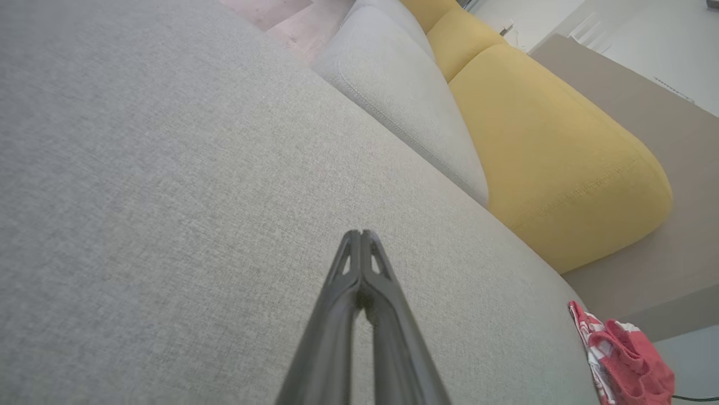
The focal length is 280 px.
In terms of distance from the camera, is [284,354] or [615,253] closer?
[284,354]

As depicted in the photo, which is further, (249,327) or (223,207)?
(223,207)

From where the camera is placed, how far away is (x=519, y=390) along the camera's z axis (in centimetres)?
26.7

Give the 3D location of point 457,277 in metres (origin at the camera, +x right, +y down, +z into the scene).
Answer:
(0.107, 0.069, 0.299)

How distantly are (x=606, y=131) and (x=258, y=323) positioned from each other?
0.882 metres

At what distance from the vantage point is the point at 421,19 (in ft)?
7.716

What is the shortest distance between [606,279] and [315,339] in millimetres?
986

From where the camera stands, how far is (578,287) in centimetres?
78.6

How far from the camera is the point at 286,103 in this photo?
0.285 meters

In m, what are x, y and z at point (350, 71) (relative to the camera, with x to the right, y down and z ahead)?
(-0.020, -0.305, 0.582)

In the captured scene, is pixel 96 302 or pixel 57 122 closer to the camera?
pixel 96 302

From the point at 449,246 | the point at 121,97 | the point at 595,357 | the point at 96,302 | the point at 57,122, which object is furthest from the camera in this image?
the point at 595,357

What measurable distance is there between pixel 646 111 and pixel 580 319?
858mm

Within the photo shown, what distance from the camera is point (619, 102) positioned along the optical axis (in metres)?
0.962

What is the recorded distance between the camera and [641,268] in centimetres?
68.7

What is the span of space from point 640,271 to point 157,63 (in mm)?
1052

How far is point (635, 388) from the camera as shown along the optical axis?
37.0 cm

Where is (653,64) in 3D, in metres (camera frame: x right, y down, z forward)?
(1.365, -0.695, 1.184)

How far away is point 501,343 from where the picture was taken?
286 millimetres

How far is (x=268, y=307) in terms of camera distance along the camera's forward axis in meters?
0.163

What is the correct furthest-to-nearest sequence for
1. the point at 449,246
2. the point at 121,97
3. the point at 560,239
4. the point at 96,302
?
the point at 560,239, the point at 449,246, the point at 121,97, the point at 96,302

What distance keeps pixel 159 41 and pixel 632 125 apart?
50.09 inches

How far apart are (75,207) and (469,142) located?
0.888 meters
